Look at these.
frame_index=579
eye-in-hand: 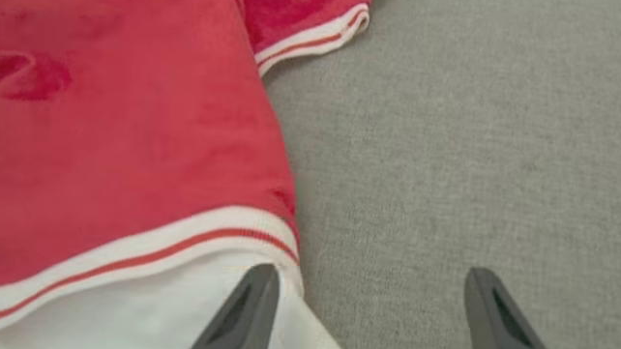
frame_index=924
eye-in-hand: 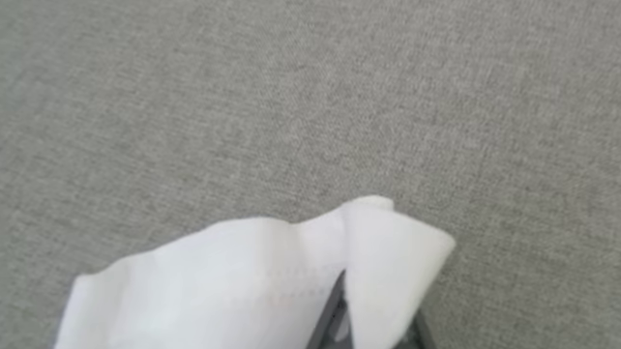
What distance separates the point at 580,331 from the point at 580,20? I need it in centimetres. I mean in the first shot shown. 20.9 cm
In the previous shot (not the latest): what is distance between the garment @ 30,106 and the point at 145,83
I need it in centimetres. 5.7 cm
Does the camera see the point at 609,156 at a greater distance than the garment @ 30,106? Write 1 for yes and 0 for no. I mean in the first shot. 0
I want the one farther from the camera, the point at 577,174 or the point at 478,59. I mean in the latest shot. the point at 478,59
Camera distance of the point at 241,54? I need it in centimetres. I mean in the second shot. 17.3 cm
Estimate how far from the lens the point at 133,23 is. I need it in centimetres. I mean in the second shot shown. 19.0 cm
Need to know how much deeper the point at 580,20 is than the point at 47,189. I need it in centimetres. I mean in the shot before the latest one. 8.4 cm
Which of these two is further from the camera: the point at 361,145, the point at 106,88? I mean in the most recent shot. the point at 106,88
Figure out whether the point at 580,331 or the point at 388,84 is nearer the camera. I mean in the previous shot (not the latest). the point at 580,331
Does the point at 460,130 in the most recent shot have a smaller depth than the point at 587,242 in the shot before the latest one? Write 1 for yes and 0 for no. 1
